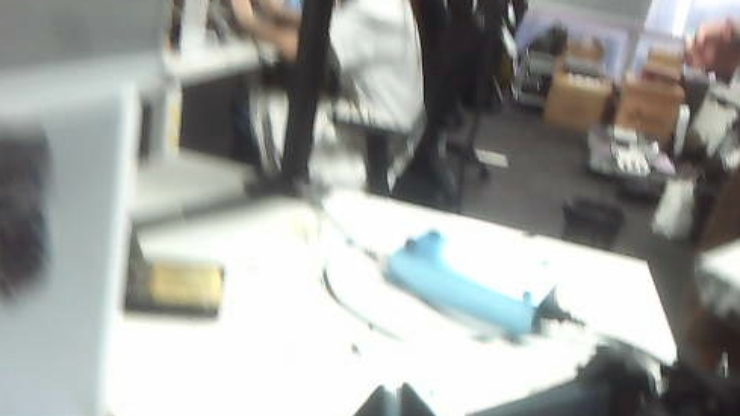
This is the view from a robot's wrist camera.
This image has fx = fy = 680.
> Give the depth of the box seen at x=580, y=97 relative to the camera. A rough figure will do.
roughly 441 centimeters
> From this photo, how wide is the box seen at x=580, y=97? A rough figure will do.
roughly 38 centimeters
